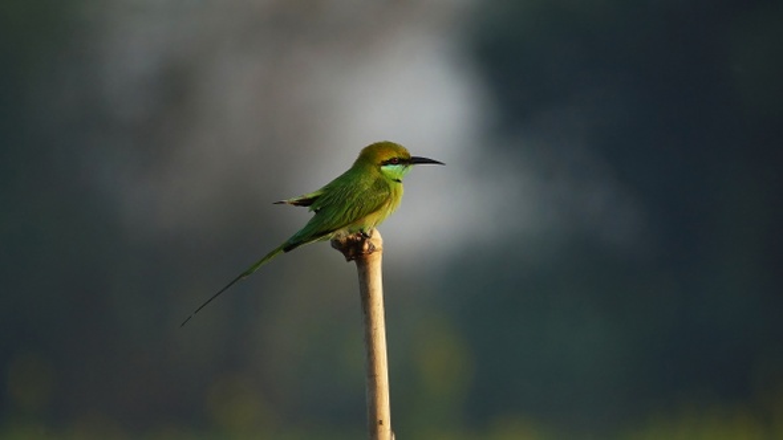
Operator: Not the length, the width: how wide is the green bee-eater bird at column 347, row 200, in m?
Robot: About 0.045 metres across.
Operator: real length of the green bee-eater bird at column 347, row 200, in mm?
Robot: Around 210 millimetres, longest side.
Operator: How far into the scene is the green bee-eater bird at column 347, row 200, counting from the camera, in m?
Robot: About 0.693 metres.
